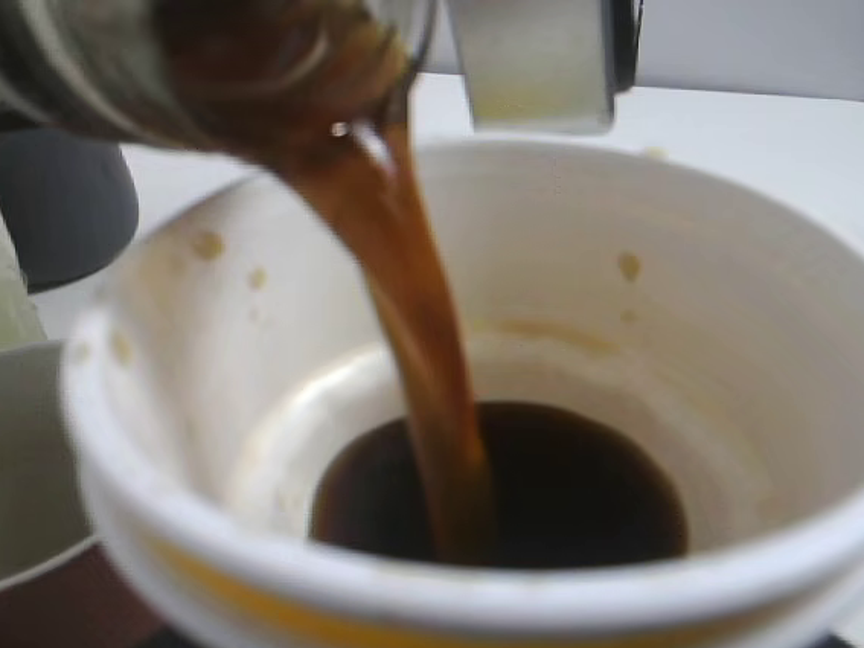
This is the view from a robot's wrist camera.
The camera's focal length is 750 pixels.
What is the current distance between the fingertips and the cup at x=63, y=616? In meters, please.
The fingertips are 0.080 meters from the cup at x=63, y=616.
